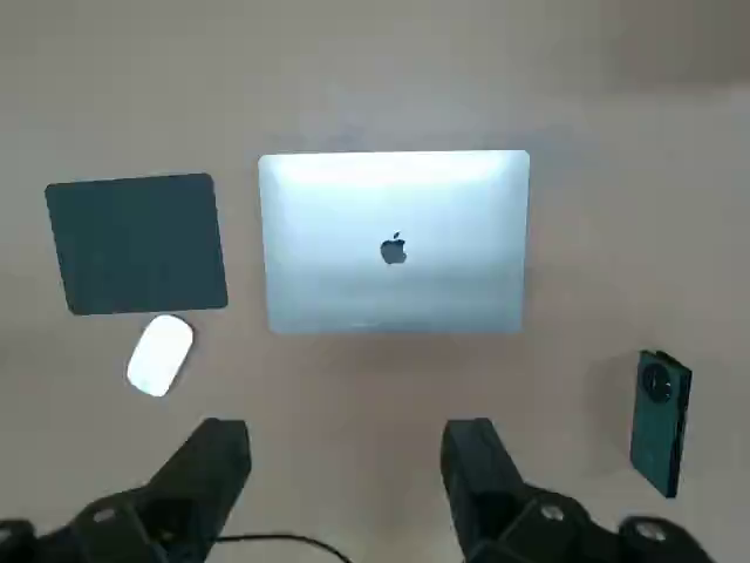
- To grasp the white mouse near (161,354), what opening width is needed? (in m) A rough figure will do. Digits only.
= 0.06
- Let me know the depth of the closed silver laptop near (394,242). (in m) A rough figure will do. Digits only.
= 0.53
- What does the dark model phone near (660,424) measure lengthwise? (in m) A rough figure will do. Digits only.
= 0.16
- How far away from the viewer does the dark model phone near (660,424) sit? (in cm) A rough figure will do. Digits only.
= 53
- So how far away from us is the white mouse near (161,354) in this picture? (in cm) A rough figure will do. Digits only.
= 56
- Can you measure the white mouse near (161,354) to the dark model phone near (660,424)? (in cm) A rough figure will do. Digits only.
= 61
